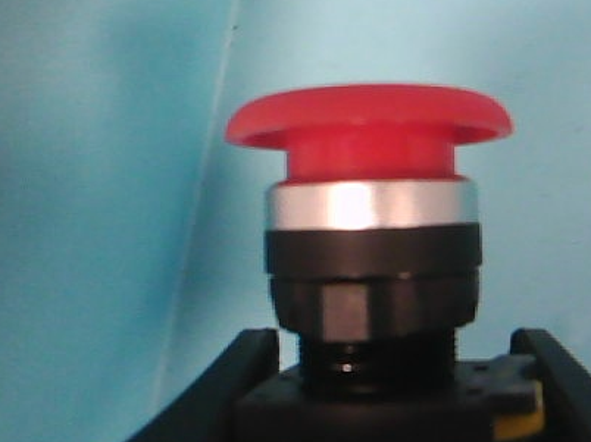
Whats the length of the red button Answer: 4.0 cm
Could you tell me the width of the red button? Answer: 1.2 cm
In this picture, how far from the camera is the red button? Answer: 9.5 cm
